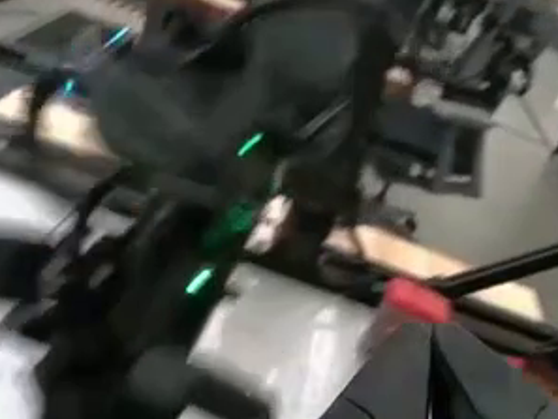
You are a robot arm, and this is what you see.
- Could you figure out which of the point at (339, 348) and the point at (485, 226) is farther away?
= point at (485, 226)
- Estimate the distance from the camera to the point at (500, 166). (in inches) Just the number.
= 147.2
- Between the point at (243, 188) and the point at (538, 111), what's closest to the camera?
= point at (243, 188)
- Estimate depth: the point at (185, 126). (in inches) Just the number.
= 10.9
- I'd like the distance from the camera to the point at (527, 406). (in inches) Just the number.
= 2.6
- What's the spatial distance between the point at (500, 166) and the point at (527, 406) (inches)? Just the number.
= 154.9
